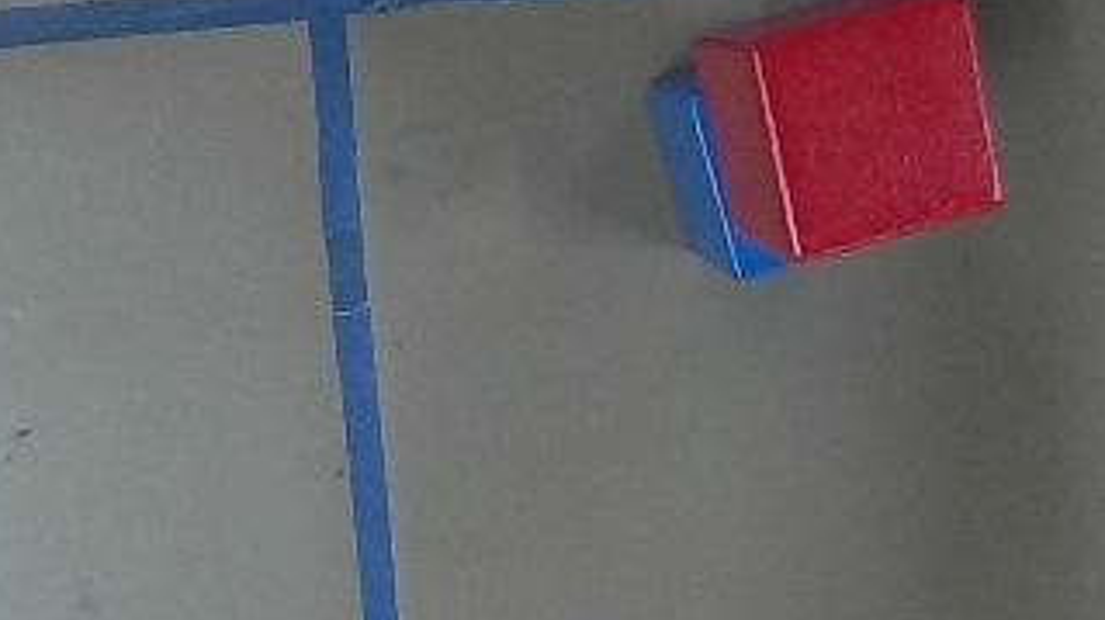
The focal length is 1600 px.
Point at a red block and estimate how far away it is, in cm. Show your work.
Position in the image: (850, 116)
Endpoints: (723, 155), (982, 91)
Size in the image = √((982 - 723)² + (155 - 91)²) = 267 px
Physical size ≈ 5.8 cm
Depth = focal length × physical size / size in the image = 1600 × 5.8 / 267 = 34.8 cm
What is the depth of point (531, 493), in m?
0.459
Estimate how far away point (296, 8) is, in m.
0.425
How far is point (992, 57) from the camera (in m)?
0.441
